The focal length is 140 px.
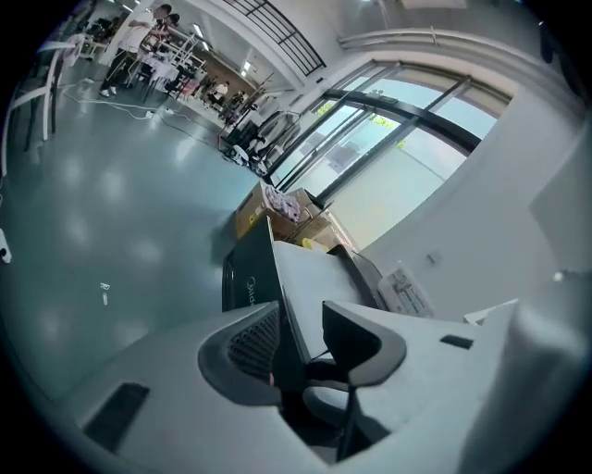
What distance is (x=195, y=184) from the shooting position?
1259 mm

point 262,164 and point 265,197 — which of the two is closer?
point 265,197

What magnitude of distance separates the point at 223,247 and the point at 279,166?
2.31 metres

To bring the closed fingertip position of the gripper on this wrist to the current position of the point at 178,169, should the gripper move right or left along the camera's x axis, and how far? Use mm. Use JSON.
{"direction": "left", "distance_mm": 1304}

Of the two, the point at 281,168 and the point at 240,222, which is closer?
the point at 240,222

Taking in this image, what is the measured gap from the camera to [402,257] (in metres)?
0.88

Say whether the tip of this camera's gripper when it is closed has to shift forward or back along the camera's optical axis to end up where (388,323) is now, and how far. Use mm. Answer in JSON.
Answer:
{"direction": "back", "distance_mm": 53}

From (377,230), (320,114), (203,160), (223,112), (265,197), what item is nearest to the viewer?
(265,197)

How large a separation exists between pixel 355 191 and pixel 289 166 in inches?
58.49

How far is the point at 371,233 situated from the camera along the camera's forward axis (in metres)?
1.35

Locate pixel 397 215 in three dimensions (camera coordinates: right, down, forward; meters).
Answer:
(1.010, -0.192, 1.235)

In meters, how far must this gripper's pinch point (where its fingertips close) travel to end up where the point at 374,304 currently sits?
0.26

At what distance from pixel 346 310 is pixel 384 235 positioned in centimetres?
113.3

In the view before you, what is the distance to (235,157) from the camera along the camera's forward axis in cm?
232.6

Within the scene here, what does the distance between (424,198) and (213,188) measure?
7.461ft

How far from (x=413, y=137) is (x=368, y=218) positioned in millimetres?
1312

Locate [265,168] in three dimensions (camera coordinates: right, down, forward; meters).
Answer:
(-0.706, -1.465, 2.928)

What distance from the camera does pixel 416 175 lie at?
119.0 cm

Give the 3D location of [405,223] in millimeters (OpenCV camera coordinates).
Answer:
(833, -82, 920)

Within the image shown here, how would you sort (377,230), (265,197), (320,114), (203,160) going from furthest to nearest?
(320,114) → (203,160) → (377,230) → (265,197)

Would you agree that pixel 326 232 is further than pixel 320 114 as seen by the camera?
No

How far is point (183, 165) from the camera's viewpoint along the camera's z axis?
1.27m

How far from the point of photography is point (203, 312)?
665 millimetres

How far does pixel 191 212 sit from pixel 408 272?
1432 millimetres

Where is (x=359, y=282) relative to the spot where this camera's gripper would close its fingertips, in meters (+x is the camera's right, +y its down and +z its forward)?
(0.143, 0.065, 0.204)

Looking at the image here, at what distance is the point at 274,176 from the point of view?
2.76 metres

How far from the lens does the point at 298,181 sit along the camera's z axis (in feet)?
7.44
